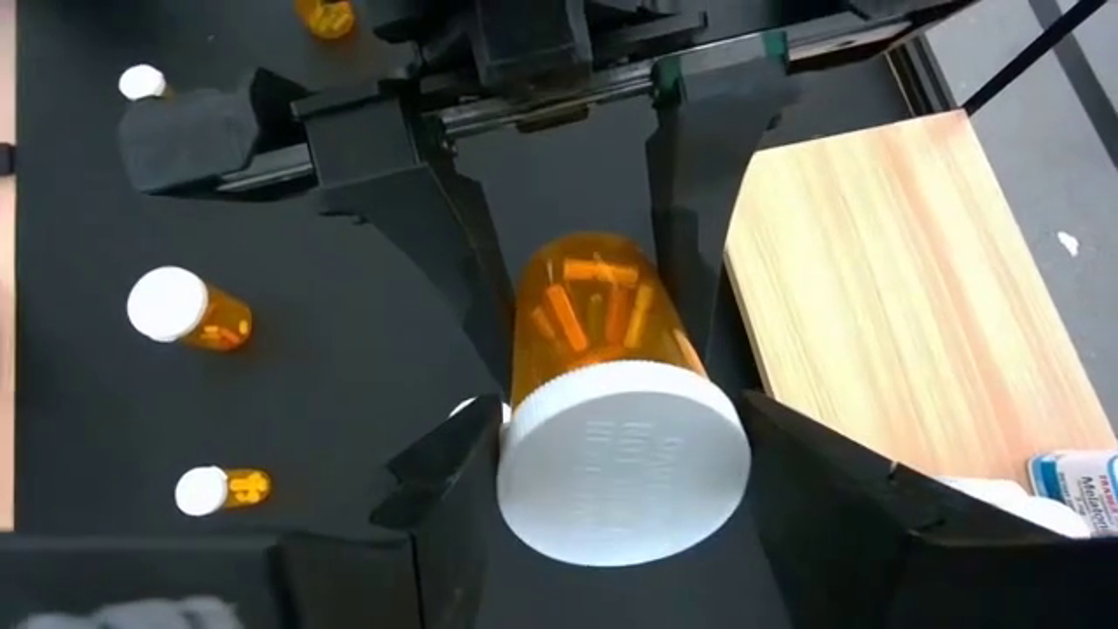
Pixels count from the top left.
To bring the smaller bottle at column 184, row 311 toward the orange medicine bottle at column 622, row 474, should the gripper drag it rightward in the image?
Yes.
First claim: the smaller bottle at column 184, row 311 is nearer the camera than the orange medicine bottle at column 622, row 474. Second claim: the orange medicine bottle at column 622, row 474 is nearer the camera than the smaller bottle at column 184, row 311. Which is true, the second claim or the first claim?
The second claim.
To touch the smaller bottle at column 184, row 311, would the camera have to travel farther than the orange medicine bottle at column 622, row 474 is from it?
Yes.
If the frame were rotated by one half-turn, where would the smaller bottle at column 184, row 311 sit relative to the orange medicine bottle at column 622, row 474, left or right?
Right.
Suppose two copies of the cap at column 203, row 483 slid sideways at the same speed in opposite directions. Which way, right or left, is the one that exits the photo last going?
Right.
